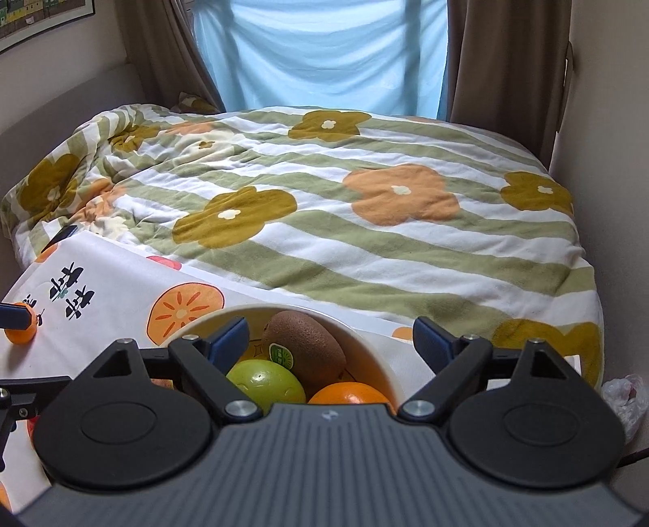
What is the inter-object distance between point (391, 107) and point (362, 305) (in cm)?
115.9

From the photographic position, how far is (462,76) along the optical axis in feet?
3.20

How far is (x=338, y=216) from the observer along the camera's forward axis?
0.65 meters

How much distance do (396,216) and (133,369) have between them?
2.045ft

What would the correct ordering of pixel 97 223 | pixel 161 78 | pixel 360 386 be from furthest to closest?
1. pixel 161 78
2. pixel 97 223
3. pixel 360 386

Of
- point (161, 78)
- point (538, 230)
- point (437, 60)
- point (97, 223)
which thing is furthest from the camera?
point (161, 78)

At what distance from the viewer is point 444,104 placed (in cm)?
117.0

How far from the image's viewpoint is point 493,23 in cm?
75.9

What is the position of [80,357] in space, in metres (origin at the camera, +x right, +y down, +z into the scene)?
(-0.264, 0.116, 0.226)

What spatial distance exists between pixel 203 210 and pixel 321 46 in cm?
101.9

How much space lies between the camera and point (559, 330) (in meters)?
0.38

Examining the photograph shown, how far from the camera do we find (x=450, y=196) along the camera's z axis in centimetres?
69.2

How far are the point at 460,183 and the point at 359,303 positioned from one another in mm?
461

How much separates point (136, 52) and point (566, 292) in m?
2.13

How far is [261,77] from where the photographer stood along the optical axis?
137.3cm

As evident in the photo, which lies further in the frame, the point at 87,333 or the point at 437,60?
the point at 437,60

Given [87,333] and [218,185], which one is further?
[218,185]

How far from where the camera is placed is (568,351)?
13.68 inches

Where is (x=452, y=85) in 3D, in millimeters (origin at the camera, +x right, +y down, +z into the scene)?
(531, -695, 1074)

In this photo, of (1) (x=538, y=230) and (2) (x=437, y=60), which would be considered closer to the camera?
(1) (x=538, y=230)

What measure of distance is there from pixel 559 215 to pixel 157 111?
5.670ft

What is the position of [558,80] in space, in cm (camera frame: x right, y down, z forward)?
(87.2, -63.9, 75.5)

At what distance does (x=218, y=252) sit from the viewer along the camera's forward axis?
0.57 metres
